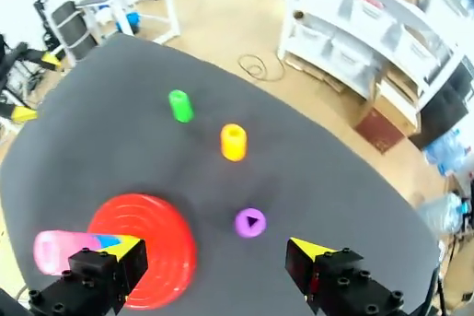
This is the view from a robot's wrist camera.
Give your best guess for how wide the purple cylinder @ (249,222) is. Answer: 3.5 cm wide.
